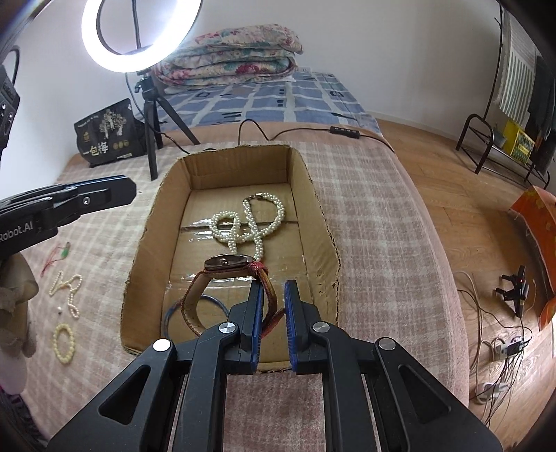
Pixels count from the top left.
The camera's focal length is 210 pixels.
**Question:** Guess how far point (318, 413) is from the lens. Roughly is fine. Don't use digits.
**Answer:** One hundred thirty-three millimetres

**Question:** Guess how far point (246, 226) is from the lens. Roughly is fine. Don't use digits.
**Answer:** Two hundred sixty millimetres

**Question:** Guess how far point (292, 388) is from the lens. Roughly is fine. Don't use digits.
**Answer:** One hundred fifty-one millimetres

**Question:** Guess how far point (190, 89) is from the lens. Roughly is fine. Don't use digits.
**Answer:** Eight hundred seventy-one millimetres

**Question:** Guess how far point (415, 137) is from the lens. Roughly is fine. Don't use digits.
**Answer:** One thousand one hundred eighty-six millimetres

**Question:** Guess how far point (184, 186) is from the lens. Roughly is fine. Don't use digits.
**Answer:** Two hundred eighty-seven millimetres

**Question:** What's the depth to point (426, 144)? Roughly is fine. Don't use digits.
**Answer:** One thousand one hundred thirty-two millimetres

